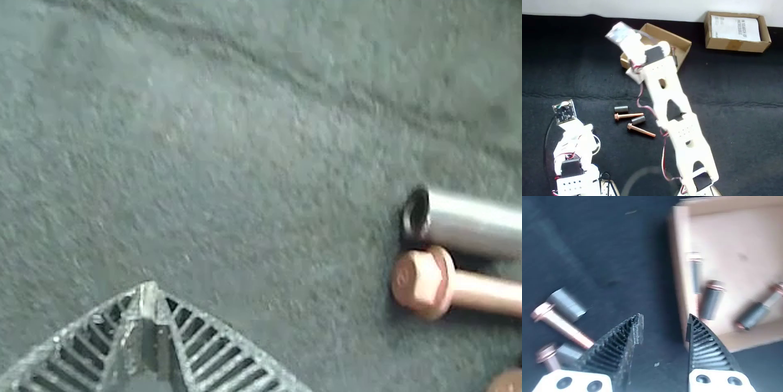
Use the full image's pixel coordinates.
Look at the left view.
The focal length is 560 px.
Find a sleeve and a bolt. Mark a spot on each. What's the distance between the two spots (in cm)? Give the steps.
Sleeve: pixel (470, 223), depth ≈ 17.7 cm
Bolt: pixel (501, 293), depth ≈ 17.2 cm
Difference across the image ≈ 2.2 cm
Depth difference = 17.7 - 17.2 = 0.5 cm
Straight-line distance = √(difference across the image² + depth difference²) = √(2.2² + 0.5²) = 2.3 cm
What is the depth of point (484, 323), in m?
0.176
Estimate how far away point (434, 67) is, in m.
0.209
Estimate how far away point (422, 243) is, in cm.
18.2
